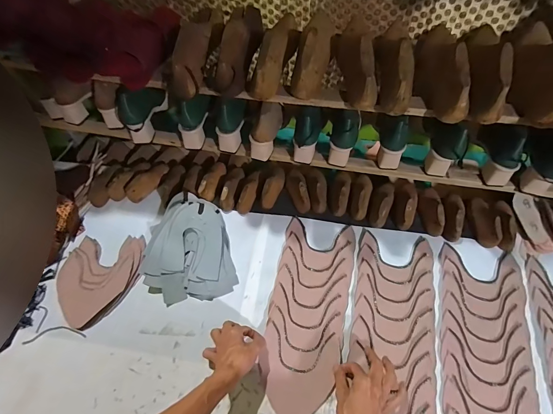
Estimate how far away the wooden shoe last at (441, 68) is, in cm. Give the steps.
Endpoints: (444, 25), (440, 121)
Real size ~ 17.8 cm
Apparent size = sqrt((444 - 440)**2 + (121 - 25)**2) = 96 px
Focal length ~ 310 px
Distance from the camera = focal length * real size / apparent size = 310 * 17.8 / 96 = 57.5 cm
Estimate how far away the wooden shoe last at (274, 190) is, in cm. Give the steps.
Endpoints: (282, 168), (262, 207)
Real size ~ 11.8 cm
Apparent size = sqrt((282 - 262)**2 + (207 - 168)**2) = 44 px
Distance from the camera = focal length * real size / apparent size = 310 * 11.8 / 44 = 83.1 cm
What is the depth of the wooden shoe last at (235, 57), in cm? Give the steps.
Endpoints: (252, 6), (222, 95)
Real size ~ 19.1 cm
Apparent size = sqrt((252 - 222)**2 + (95 - 6)**2) = 94 px
Distance from the camera = focal length * real size / apparent size = 310 * 19.1 / 94 = 63.0 cm
